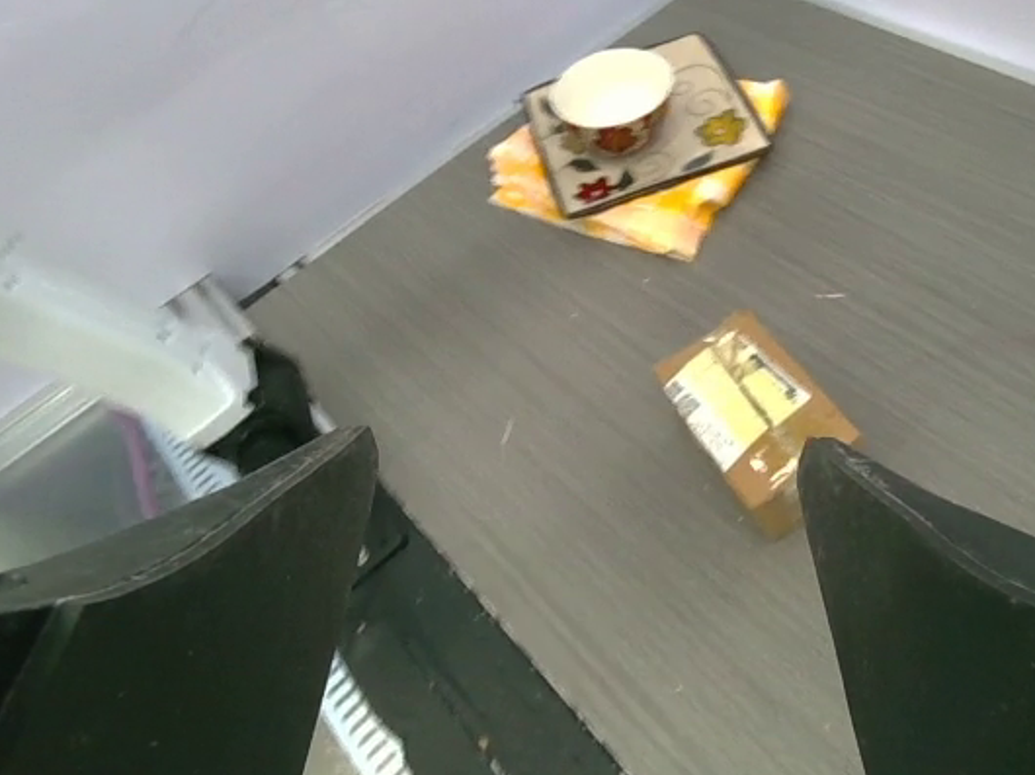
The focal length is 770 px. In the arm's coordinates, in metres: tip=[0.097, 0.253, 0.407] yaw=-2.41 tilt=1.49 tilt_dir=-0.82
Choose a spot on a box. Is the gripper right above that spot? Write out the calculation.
Box: at (746, 401)
Spot straight below the gripper: (727, 759)
Error right in the picture ≈ 0.037 m
Error up in the picture ≈ 0.194 m
Picture right, in the arm's axes = (cos(yaw), sin(yaw)) = (cos(-2.41), sin(-2.41)) = (-0.744, -0.668)
Picture up, in the arm's axes = (-sin(yaw), cos(yaw)) = (0.668, -0.744)
Move = error right × picture right + error up × picture up = 0.037 × (-0.744, -0.668) + 0.194 × (0.668, -0.744) = (0.102, -0.169) m
New position = tip + move = (0.097, 0.253) + (0.102, -0.169) = (0.199, 0.084) m
Distance to move = √(0.102² + (-0.169)²) = 0.197 m
Lined up (within 0.02 m)? 0.197 ≥ 0.02, so no
